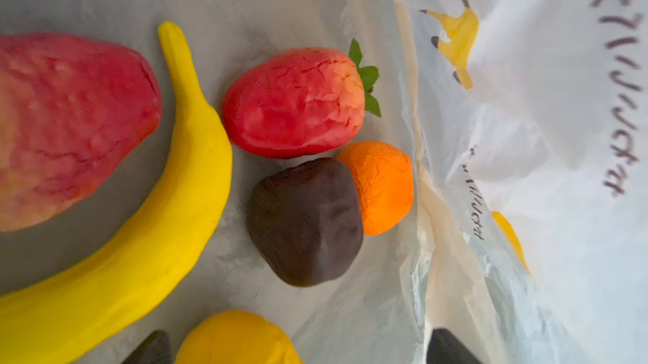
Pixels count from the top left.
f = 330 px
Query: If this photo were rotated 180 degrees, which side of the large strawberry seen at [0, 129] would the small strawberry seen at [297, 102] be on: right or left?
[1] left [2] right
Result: [1] left
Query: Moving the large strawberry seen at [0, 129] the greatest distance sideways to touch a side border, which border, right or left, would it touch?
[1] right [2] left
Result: [1] right
